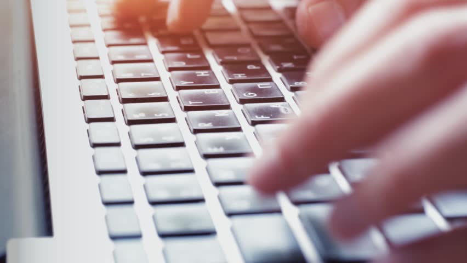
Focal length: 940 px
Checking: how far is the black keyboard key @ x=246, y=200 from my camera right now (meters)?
0.24
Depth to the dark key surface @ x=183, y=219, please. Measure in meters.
0.23
